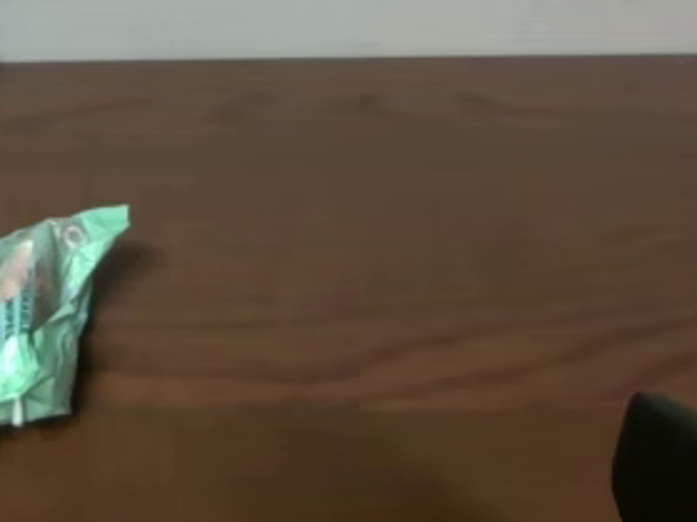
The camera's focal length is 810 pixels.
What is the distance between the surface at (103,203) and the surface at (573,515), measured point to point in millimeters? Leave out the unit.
267
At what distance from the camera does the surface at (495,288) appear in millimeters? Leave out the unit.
394
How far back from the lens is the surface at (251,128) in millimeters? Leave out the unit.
504
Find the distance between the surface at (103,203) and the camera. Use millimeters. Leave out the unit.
426
